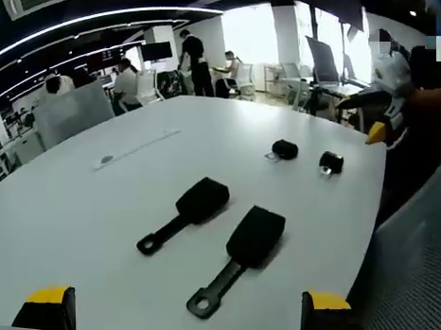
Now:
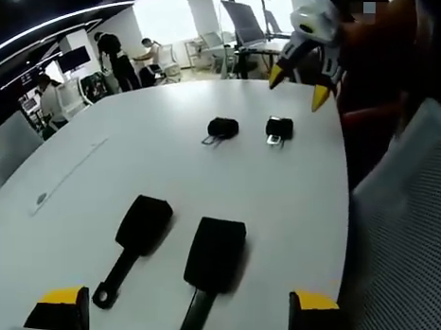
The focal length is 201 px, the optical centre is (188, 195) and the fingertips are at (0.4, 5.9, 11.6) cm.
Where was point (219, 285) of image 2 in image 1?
[253, 257]
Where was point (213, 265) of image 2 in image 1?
[253, 240]
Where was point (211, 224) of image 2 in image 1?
[259, 212]
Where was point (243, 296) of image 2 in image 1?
[269, 276]
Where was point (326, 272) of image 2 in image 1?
[340, 279]
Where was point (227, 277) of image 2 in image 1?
[261, 255]
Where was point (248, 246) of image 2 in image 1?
[283, 240]
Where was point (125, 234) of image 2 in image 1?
[184, 203]
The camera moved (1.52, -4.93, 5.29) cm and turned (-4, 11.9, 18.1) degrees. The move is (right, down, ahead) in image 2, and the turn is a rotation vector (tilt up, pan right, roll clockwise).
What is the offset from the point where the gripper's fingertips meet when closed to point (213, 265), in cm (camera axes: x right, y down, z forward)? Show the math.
In image 1: (253, 240)
Lens distortion: small
Without the rotation = (253, 240) rotated by (4, -11.9, -18.1) degrees = (217, 209)
Shift in y = 209 − 265 = -56 px
Pixels from centre = 209 − 195 = 14 px
Depth = (focal length × move down − pixels from centre × move ahead) ÷ shift = (201 × (-4.93) − 14 × 5.29) ÷ (-56) = (-990.93 − 74.06) ÷ (-56) = -1064.99 ÷ (-56) = 19.0 cm
Right of the camera ≈ 2.5 cm
Down from the camera ≈ 7.0 cm
Offset = (right, down, depth) − fingertips = (2.5, 7.0, 19.0) − (0.4, 5.9, 11.6) = (2.1, 1.1, 7.4) cm
Between the fingers? no
